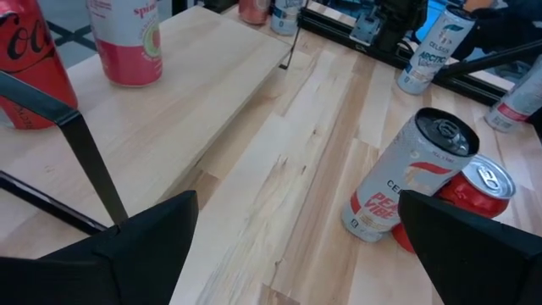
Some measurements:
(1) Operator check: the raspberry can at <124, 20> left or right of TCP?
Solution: left
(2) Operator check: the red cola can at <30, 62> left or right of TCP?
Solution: left
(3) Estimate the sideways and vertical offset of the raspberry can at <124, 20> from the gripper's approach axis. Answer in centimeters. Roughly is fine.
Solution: left 16 centimeters and up 9 centimeters
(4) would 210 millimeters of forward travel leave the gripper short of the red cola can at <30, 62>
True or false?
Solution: false
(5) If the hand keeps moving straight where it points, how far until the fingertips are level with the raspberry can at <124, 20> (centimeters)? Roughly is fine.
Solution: 21 centimeters
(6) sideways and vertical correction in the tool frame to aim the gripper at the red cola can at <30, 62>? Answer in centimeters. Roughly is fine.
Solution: left 20 centimeters and up 5 centimeters
